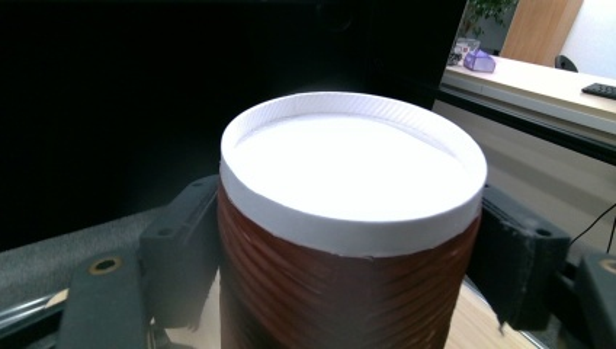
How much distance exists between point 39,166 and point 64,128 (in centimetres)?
16.3

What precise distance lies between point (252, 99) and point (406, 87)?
2.018 ft

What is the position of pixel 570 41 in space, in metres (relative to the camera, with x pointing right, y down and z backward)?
(2.749, -1.385, -3.282)

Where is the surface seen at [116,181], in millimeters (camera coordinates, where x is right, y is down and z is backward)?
(-736, 28, -1212)

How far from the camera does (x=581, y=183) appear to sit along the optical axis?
45.79 inches

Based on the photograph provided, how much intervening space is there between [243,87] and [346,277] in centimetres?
128.0

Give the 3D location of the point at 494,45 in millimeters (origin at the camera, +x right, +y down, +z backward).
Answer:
(2292, -1567, -3837)

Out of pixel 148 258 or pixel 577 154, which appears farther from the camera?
pixel 577 154

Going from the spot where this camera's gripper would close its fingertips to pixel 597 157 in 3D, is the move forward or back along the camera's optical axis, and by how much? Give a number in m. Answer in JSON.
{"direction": "forward", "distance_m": 0.695}

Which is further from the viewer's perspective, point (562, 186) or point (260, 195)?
point (562, 186)

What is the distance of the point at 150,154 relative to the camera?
1.218 m

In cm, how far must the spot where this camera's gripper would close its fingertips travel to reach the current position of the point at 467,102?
112.9

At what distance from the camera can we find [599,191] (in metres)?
1.125

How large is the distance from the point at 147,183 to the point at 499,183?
1.532 m

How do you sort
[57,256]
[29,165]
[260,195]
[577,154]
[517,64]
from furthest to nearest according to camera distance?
[517,64], [57,256], [577,154], [29,165], [260,195]

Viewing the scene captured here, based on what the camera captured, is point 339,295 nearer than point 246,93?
Yes

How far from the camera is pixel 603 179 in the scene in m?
1.107

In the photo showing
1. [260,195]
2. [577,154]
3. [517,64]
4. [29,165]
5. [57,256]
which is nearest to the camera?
[260,195]

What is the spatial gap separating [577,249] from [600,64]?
297.6 cm

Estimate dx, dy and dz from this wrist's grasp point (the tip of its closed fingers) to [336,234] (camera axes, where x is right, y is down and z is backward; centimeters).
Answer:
(-0.4, 0.5, 5.5)

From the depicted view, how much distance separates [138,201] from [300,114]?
4.580 feet

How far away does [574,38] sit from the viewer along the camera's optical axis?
10.651 ft

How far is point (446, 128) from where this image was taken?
0.282ft

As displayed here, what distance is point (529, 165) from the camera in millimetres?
1303

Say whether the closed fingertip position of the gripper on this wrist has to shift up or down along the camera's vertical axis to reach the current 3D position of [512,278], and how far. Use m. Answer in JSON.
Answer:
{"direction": "down", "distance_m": 0.018}

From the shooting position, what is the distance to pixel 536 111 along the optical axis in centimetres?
118.7

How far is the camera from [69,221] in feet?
3.981
